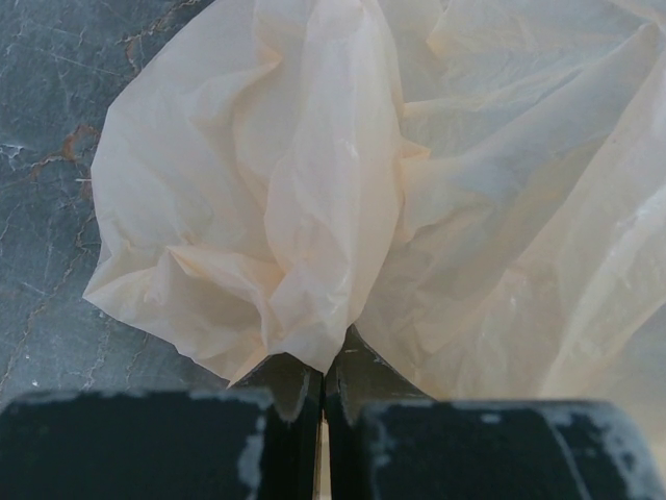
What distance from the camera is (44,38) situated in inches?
6.74

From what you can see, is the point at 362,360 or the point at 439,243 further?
the point at 439,243

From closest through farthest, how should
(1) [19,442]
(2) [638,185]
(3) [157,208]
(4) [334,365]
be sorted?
(1) [19,442] < (4) [334,365] < (3) [157,208] < (2) [638,185]

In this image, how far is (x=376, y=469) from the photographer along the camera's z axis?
0.102ft

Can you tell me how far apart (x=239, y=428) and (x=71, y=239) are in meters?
0.188

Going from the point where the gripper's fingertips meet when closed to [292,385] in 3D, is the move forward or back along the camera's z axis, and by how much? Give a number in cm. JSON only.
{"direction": "back", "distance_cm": 7.1}

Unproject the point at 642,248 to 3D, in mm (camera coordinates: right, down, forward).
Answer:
(143, -1, 206)

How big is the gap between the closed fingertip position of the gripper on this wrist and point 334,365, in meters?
0.059

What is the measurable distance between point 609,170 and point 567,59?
52 mm

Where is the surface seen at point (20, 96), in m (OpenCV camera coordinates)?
(-0.121, -0.059, 0.172)

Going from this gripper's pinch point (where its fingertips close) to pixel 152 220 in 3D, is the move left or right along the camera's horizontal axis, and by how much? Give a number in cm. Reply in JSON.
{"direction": "left", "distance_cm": 6.2}

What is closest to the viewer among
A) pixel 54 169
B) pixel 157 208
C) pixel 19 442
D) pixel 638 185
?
pixel 19 442

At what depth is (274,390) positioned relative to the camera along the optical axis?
7.6 centimetres

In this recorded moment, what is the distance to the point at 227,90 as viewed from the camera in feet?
0.509

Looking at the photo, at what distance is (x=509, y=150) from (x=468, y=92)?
3.0cm

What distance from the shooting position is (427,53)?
0.624 feet

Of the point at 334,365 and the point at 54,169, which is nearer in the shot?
the point at 334,365

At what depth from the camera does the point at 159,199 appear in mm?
159

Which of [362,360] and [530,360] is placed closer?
[362,360]

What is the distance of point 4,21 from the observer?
0.166 metres

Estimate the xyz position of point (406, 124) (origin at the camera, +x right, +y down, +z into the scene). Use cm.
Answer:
(3.1, -5.2, 18.8)

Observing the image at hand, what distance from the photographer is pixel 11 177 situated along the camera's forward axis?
6.95 inches

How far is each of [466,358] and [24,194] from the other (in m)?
0.194

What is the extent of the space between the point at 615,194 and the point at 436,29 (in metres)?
0.108

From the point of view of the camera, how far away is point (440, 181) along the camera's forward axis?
0.620 ft

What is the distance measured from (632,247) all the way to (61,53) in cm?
25.6

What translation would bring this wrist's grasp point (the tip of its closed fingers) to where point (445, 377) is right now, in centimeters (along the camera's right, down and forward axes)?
(5.0, 3.5, 4.0)
